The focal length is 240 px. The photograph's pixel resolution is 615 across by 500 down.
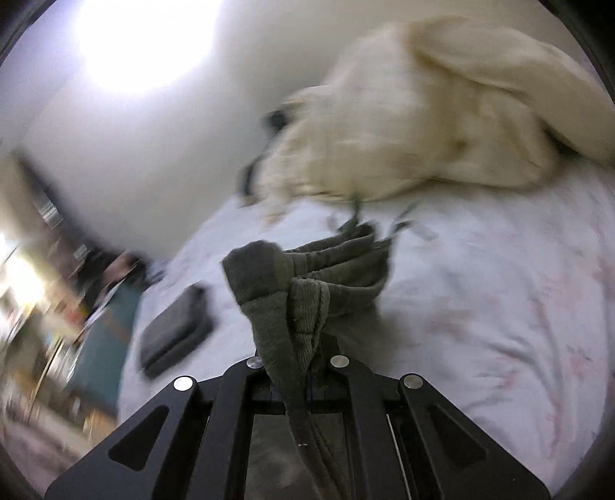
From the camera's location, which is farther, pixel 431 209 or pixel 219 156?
pixel 219 156

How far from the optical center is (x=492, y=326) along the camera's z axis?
0.609ft

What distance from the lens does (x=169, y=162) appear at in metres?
1.407

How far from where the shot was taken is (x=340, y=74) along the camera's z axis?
0.397 metres

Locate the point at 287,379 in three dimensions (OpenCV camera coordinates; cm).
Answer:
(-0.3, 4.1, 7.1)

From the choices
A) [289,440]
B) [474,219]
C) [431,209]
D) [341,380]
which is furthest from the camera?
[431,209]

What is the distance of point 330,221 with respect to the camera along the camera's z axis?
0.564 m

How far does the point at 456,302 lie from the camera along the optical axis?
0.239 meters

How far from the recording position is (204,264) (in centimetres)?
93.0

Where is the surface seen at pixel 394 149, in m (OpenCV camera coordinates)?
(0.171, -0.188, 0.361)

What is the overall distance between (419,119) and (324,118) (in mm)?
221

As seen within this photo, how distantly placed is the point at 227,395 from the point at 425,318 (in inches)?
10.56

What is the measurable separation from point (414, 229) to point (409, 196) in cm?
10.6

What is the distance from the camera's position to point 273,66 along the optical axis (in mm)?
1032

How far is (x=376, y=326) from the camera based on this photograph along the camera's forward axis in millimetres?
293

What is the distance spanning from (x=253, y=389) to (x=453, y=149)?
17.28 inches

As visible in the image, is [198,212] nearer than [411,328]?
No

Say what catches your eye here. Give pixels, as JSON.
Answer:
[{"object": "pants", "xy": [285, 285]}, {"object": "sheet", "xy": [500, 308]}]
